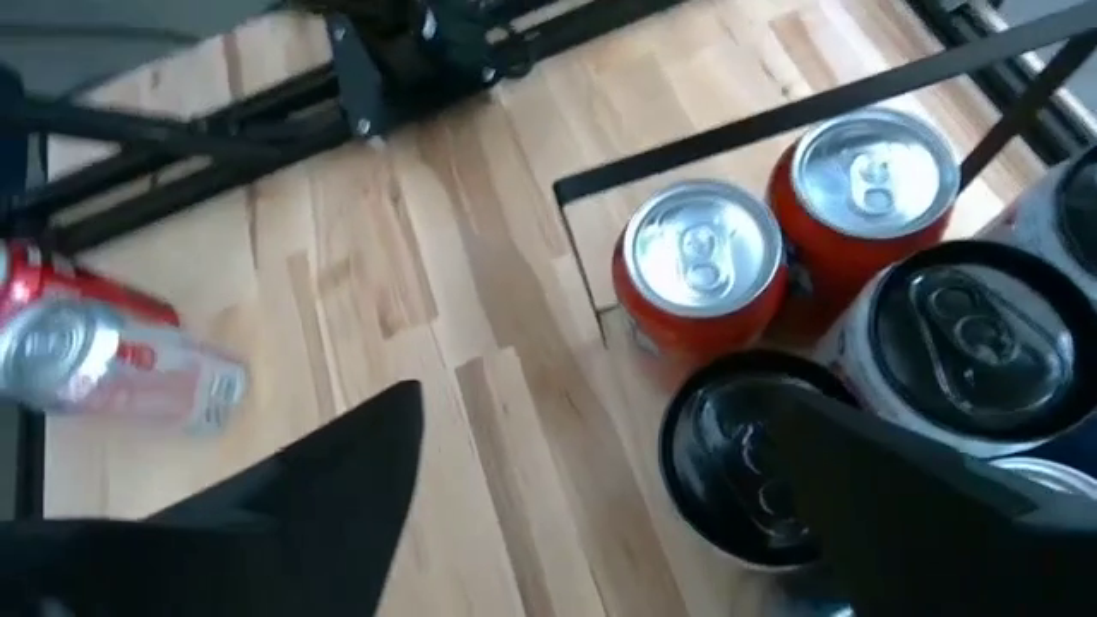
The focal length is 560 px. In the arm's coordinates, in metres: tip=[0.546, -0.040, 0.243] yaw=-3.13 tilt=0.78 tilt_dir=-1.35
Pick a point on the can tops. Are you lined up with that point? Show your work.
Can tops: pixel (701, 251)
Going straight down, the gripper lands at: (660, 495)
Gap right in the picture ~ 0.026 m
Gap up in the picture ~ 0.070 m
Picture right, in the arm's axes = (cos(yaw), sin(yaw)) = (cos(-3.13), sin(-3.13)) = (-1.000, -0.012)
Picture up, in the arm's axes = (-sin(yaw), cos(yaw)) = (0.012, -1.000)
Move = gap right * picture right + gap up * picture up = 0.026 * (-1.000, -0.012) + 0.070 * (0.012, -1.000) = (-0.025, -0.070) m
Target = tip + move = (0.546, -0.040) + (-0.025, -0.070) = (0.521, -0.110) m
Length of the move = sqrt((-0.025)**2 + (-0.070)**2) = 0.074 m
Lined up (within 0.02 m)? 0.074 >= 0.02, so no
